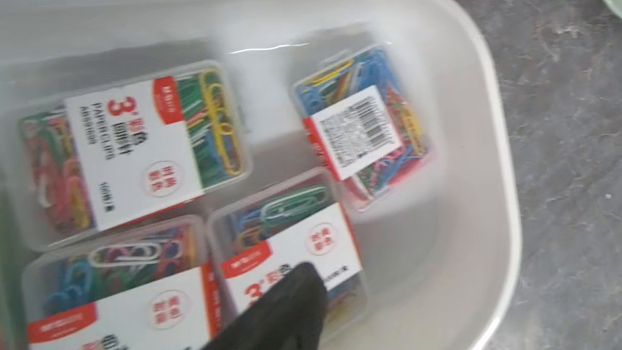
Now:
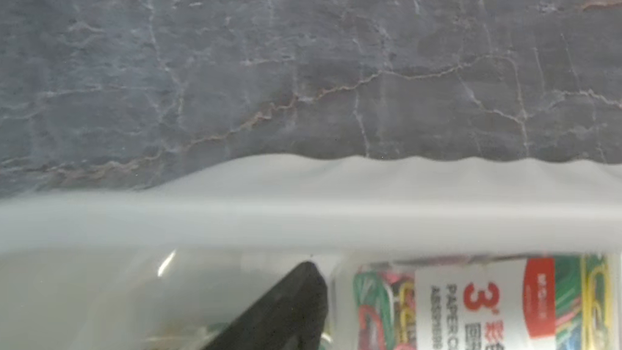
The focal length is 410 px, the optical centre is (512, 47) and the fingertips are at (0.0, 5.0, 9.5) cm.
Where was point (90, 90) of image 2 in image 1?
out of view
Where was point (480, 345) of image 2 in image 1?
[126, 135]
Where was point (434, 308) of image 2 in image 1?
[85, 119]
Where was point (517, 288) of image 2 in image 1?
[149, 97]
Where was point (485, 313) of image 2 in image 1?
[127, 115]
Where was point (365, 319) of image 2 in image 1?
[33, 151]
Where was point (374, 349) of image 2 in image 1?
[45, 166]
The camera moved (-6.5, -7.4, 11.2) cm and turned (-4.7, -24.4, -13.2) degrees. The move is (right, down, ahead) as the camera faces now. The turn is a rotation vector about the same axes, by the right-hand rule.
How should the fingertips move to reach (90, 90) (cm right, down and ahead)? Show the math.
Match in image 1: out of view, so can't triangulate
Depth by eye ≈ 10.9 cm
Right of the camera = (x − centre x) × depth / focal length = (90 − 512) × 10.9 / 410 = -11.2 cm
Down from the camera = (y − centre y) × depth / focal length = (90 − 47) × 10.9 / 410 = 1.1 cm
Offset = (right, down, depth) − fingertips = (-11.2, 1.1, 10.9) − (0.0, 5.0, 9.5) = (-11.2, -3.9, 1.4) cm
Is that point where the fingertips would close? no
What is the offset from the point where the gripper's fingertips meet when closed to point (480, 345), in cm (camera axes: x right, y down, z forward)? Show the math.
Match in image 1: (126, 135)
Lens distortion: small
Corrected for the turn = (126, 135) rotated by (4.7, 24.4, 13.2) degrees = (369, 32)
Disparity in y = 32 − 345 = -313 px
Pixels from centre = 32 − 47 = -15 px
Depth = (focal length × move down − pixels from centre × move ahead) / disparity = (410 × (-7.4) − (-15) × 11.2) / (-313) = (-3034 − (-168)) / (-313) = -2866 / (-313) = 9.2 cm
Right of the camera ≈ -0.7 cm
Down from the camera ≈ 6.2 cm
Offset = (right, down, depth) − fingertips = (-0.7, 6.2, 9.2) − (0.0, 5.0, 9.5) = (-0.7, 1.2, -0.3) cm
Is that point where the fingertips would close? yes
